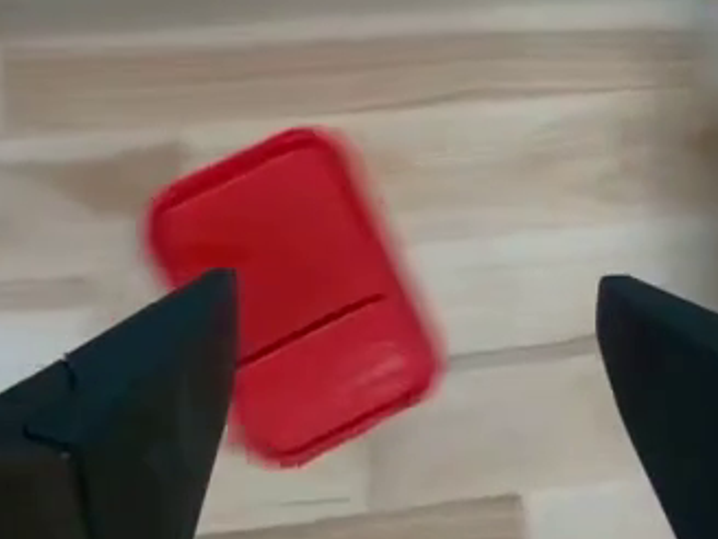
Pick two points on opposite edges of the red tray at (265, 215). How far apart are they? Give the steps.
Actual size ≈ 6.4 cm
Edge pixels: (227, 159), (359, 433)
Size in the image = sqrt((359 - 227)^2 + (433 - 159)^2) = 304 px
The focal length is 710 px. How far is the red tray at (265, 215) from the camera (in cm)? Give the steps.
Depth = focal length * actual size / size in the image = 710 * 6.4 / 304 = 14.9 cm
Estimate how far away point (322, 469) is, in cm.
23.0
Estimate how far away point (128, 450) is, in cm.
6.8
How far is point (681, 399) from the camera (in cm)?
8.4
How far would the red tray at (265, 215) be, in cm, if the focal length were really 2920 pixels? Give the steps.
Depth = focal length * actual size / size in the image = 2920 * 6.4 / 304 = 61.5 cm
